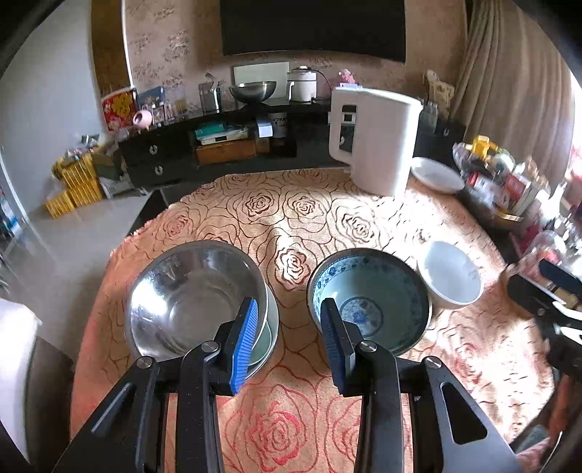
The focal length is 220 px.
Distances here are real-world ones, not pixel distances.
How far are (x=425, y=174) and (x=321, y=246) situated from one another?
0.425m

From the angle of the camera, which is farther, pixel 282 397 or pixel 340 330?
pixel 282 397

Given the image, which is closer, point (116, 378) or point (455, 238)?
point (116, 378)

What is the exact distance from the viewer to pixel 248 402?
7.79 inches

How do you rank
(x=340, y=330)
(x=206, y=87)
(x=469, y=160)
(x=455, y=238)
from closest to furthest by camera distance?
(x=340, y=330) < (x=455, y=238) < (x=469, y=160) < (x=206, y=87)

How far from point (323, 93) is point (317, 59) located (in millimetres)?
374

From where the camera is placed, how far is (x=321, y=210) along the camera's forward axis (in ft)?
1.395

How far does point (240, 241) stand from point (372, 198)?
0.952 feet

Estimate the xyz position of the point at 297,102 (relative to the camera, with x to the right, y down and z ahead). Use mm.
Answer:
(53, -811, 1049)

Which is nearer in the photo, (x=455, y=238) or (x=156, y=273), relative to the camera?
(x=156, y=273)

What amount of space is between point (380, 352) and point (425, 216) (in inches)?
17.06

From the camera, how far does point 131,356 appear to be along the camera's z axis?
0.225 m

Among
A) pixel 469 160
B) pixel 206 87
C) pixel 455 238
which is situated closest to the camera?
pixel 455 238

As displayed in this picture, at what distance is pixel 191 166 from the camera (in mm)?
1179

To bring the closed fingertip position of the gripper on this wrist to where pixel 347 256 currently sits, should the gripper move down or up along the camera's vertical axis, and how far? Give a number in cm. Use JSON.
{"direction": "up", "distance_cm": 2.5}

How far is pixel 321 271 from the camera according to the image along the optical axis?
0.264m

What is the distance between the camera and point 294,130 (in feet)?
3.658

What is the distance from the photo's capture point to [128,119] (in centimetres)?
117.5

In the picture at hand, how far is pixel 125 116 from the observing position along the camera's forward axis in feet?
3.768

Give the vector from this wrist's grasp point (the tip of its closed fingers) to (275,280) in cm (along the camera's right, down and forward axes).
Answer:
(-1.8, 0.9, 17.8)

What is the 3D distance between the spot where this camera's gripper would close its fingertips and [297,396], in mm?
144

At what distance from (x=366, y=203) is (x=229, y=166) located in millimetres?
1002

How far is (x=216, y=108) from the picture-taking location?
41.81 inches

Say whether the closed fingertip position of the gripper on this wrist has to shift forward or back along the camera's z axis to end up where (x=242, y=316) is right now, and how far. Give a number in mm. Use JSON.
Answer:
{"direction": "back", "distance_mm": 31}

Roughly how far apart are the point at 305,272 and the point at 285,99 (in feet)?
3.920

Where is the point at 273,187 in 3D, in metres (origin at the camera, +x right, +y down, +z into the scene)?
(-0.032, -0.136, 0.488)

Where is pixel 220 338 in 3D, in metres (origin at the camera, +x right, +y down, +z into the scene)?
(-0.029, 0.038, 0.086)
